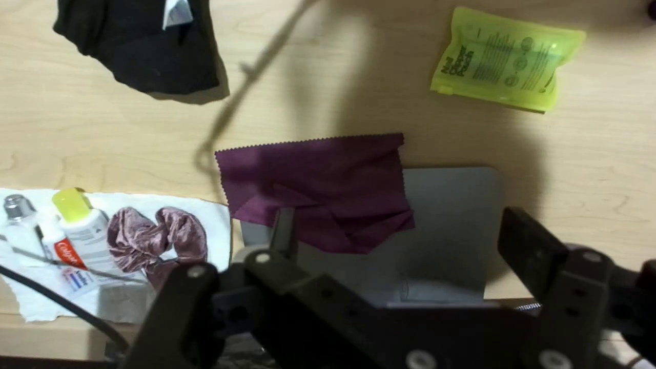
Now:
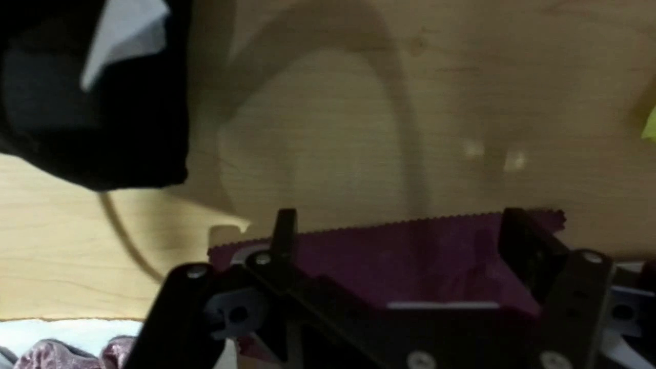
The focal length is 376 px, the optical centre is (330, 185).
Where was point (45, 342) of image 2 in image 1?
[126, 207]
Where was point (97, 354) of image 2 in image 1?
[153, 218]
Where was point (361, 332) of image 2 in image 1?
on the gripper
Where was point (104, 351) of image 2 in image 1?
[158, 213]
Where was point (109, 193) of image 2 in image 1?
[168, 117]
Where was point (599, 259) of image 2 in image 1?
on the gripper
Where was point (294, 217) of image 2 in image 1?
on the gripper
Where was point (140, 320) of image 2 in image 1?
[178, 197]
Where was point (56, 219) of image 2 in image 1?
[140, 131]
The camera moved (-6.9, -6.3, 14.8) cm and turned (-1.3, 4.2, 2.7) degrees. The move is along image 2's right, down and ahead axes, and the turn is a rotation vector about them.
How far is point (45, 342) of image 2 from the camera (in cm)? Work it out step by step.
In image 1: (126, 207)
Lens distortion: small
Corrected for the turn = (126, 207) rotated by (1.3, -4.2, -2.7) degrees = (90, 210)
Parallax in y = 210 - 342 = -132 px
Pixels from centre = 210 - 185 = 25 px
Depth = (focal length * move down - pixels from centre * move ahead) / parallax = (376 * (-6.3) - 25 * 14.8) / (-132) = (-2368.8 - 370) / (-132) = -2738.8 / (-132) = 20.7 cm
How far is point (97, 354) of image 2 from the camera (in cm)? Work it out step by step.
In image 1: (153, 218)
Lens distortion: small
Corrected for the turn = (153, 218) rotated by (1.3, -4.2, -2.7) degrees = (120, 220)
Parallax in y = 220 - 354 = -134 px
Pixels from centre = 220 - 185 = 35 px
Depth = (focal length * move down - pixels from centre * move ahead) / parallax = (376 * (-6.3) - 35 * 14.8) / (-134) = (-2368.8 - 518) / (-134) = -2886.8 / (-134) = 21.5 cm
